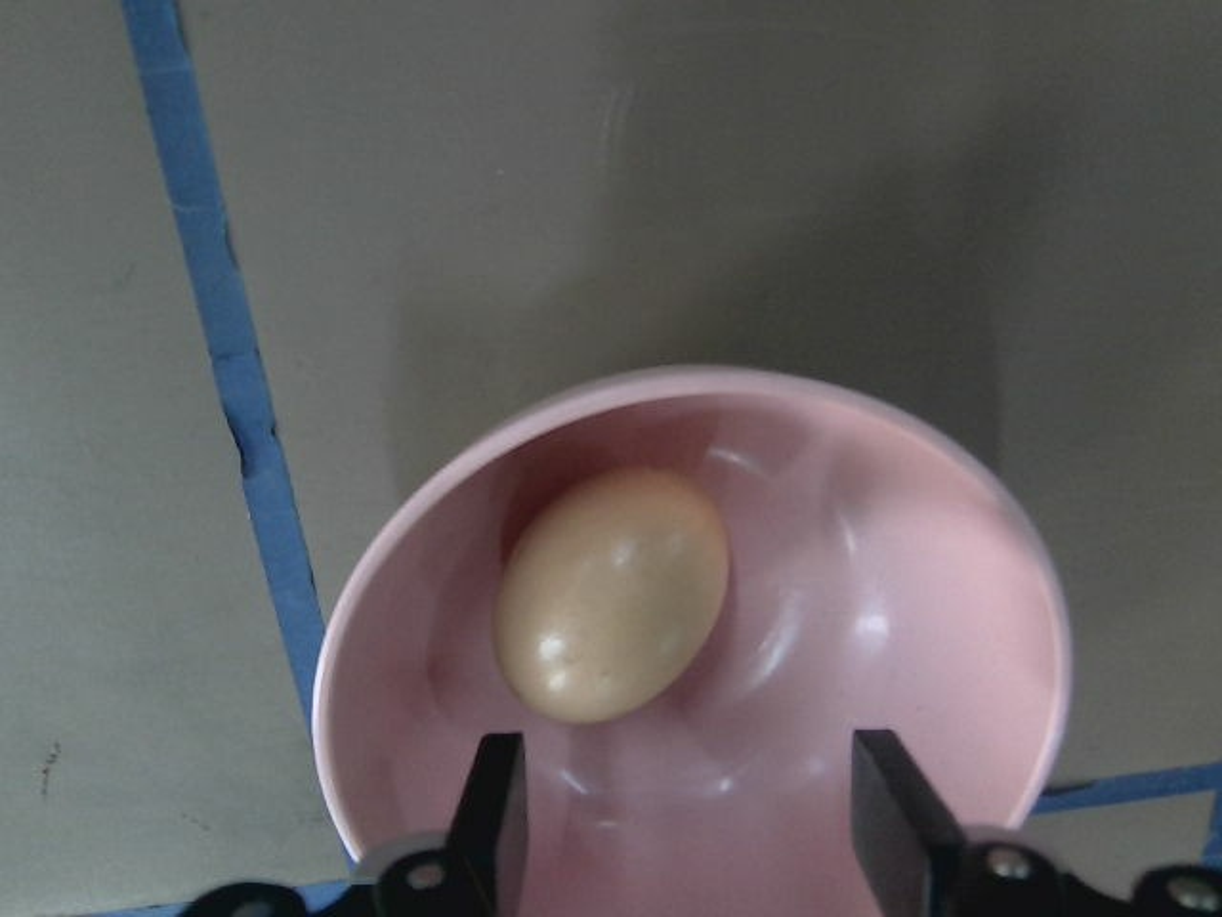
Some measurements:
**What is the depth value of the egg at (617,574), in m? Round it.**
0.17

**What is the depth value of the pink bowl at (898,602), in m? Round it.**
0.19

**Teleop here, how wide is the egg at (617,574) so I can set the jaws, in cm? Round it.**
6

